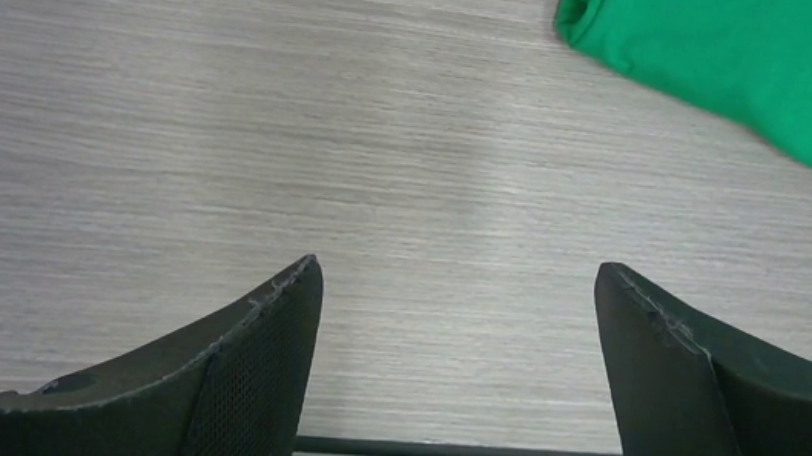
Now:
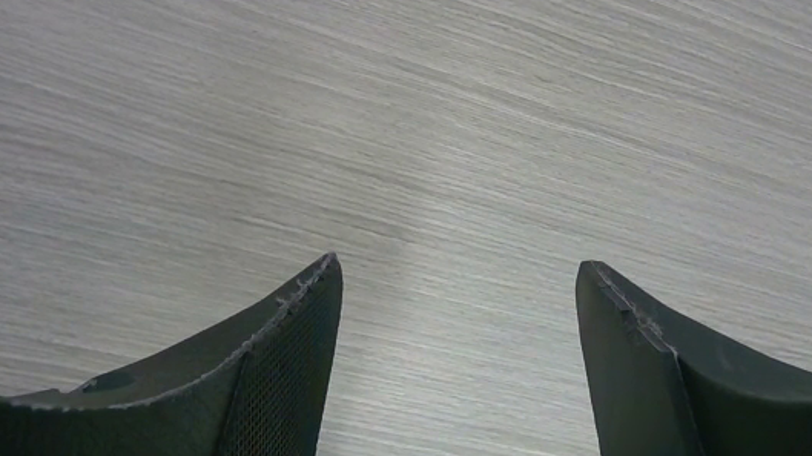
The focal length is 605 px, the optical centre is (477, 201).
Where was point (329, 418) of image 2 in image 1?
[328, 397]
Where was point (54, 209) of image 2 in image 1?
[0, 230]
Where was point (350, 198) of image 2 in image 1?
[305, 168]
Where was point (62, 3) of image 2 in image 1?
out of view
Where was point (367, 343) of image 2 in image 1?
[352, 317]
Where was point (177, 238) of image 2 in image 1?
[131, 240]
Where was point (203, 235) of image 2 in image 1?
[157, 233]
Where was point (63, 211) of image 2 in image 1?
[9, 230]
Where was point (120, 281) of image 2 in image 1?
[86, 292]
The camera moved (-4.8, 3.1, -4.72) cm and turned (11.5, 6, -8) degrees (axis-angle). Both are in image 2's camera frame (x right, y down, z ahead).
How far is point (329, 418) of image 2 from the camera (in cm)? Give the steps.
In image 1: (328, 397)
Lens distortion: small
Without the rotation = (328, 397) rotated by (-11.5, -6, 8) degrees = (203, 521)
Shift in x = 203 - 329 = -126 px
Pixels from centre = 203 - 477 = -274 px
Depth = (focal length * move right - pixels from centre * move ahead) / shift = (605 * (-4.8) - (-274) * (-4.72)) / (-126) = (-2904 - 1293.28) / (-126) = -4197.28 / (-126) = 33.3 cm
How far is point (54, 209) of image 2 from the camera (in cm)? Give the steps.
In image 1: (0, 230)
Lens distortion: small
Without the rotation = (0, 230) rotated by (-11.5, -6, 8) degrees = (-132, 283)
Shift in x = -132 - 54 = -186 px
Pixels from centre = -132 - 477 = -609 px
Depth = (focal length * move right - pixels from centre * move ahead) / shift = (605 * (-4.8) - (-609) * (-4.72)) / (-186) = (-2904 - 2874.48) / (-186) = -5778.48 / (-186) = 31.1 cm
